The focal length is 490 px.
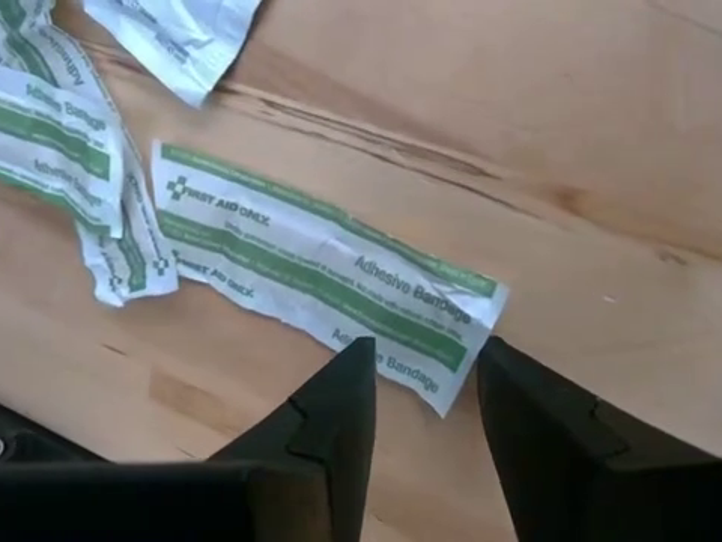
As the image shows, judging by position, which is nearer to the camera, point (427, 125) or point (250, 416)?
point (427, 125)

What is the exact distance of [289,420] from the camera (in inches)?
2.67

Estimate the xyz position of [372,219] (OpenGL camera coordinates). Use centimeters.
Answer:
(0.2, 1.1, -10.2)

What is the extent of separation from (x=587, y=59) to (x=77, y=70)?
0.111 metres

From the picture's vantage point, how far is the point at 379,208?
100 mm

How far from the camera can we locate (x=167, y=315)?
5.24 inches

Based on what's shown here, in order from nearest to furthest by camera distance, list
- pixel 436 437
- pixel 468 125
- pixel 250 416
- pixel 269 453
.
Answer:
1. pixel 269 453
2. pixel 468 125
3. pixel 436 437
4. pixel 250 416

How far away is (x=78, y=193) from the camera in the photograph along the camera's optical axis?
0.420 ft

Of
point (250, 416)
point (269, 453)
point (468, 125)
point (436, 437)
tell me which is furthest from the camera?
point (250, 416)

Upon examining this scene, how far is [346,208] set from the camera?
10.3cm

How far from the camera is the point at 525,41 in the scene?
0.081 metres

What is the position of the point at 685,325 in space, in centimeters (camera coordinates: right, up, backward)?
(5.9, -1.0, -8.5)

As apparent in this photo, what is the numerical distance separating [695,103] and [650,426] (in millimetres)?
51

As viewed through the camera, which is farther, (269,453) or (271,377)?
(271,377)

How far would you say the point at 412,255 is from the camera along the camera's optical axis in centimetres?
10.1

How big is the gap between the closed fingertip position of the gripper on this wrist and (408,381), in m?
0.009

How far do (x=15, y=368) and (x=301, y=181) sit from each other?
0.437 ft

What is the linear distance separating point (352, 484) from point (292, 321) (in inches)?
1.96

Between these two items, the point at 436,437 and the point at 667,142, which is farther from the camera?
the point at 436,437

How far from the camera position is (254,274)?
0.117 meters

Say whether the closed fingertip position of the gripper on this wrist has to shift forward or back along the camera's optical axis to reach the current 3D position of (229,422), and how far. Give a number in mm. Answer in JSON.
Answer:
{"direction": "forward", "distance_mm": 29}

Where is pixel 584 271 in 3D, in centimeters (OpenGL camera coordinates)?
(4.2, 0.0, -8.9)

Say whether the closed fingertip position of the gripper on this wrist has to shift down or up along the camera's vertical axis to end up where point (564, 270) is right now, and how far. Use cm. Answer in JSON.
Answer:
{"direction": "up", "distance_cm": 1.9}

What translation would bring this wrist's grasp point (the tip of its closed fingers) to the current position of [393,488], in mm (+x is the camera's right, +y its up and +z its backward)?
(-8, -37, -15)

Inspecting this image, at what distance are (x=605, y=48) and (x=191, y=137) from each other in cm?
8.6

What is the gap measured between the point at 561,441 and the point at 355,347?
45 millimetres

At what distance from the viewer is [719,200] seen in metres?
0.077
